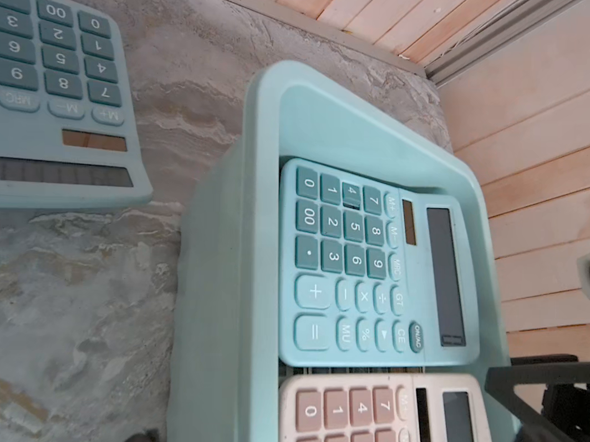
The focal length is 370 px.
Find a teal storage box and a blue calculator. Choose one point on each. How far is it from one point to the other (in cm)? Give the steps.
Teal storage box: at (307, 119), depth ≈ 19.8 cm
Blue calculator: at (377, 276), depth ≈ 22.9 cm
Offset across the image ≈ 9.1 cm
Depth offset = 22.9 − 19.8 = 3.1 cm
Distance = √(offset across the image² + depth offset²) = √(9.1² + 3.1²) = 9.6 cm
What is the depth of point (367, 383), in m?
0.196
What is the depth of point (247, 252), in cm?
13.9
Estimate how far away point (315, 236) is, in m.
0.209
